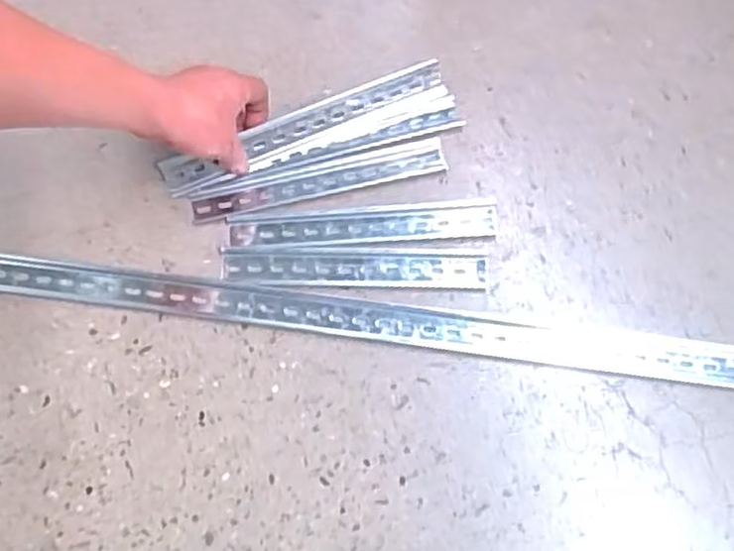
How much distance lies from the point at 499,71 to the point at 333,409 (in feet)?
1.215

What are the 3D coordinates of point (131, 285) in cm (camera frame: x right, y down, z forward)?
(-20.5, 0.9, 61.9)

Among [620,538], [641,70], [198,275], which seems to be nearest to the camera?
[620,538]

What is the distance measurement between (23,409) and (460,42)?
20.83 inches

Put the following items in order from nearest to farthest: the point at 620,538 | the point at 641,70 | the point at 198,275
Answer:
the point at 620,538, the point at 198,275, the point at 641,70

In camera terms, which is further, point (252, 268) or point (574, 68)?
point (574, 68)

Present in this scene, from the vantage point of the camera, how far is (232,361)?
0.597 metres

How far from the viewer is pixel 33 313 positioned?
0.607 metres

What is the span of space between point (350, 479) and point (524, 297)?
0.707 ft

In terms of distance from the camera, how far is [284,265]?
63.0 centimetres

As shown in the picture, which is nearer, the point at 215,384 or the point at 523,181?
the point at 215,384

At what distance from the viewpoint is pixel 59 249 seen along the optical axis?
2.079ft

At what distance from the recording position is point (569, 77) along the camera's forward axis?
0.700 metres

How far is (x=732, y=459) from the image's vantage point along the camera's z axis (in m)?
0.573

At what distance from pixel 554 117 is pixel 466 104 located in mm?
86

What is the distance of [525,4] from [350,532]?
0.545 metres

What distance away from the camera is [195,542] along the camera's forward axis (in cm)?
54.4

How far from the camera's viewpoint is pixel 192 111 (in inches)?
20.92

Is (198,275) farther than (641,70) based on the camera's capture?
No

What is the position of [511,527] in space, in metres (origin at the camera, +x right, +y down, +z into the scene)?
(0.112, 0.197, 0.554)

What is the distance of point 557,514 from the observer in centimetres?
55.9

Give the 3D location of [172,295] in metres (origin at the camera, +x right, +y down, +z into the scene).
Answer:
(-0.169, 0.018, 0.616)

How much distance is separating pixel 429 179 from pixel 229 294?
211 millimetres
